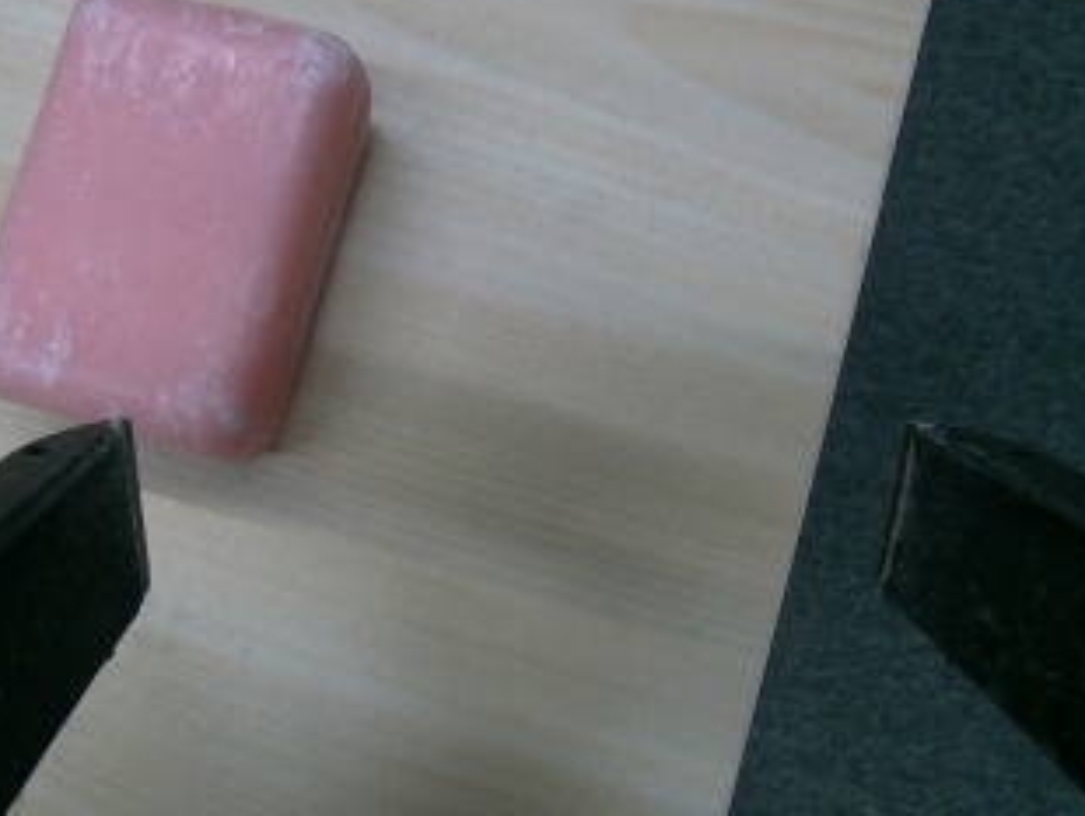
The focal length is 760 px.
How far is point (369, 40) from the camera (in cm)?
16.1
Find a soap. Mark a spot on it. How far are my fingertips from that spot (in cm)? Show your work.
Where the fingertips would meet: pixel (503, 439), depth ≈ 11.2 cm
Soap: pixel (141, 306), depth ≈ 12.6 cm
Forward = object depth - fingertip depth = 12.6 - 11.2 = 1.4 cm
Right of the fingertips ≈ -5.9 cm
Down from the fingertips ≈ -2.1 cm
Total distance = sqrt(forward^2 + right^2 + down^2) = sqrt(1.4^2 + (-5.9)^2 + (-2.1)^2) = 6.4 cm
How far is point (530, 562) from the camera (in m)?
0.149
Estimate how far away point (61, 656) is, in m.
0.074
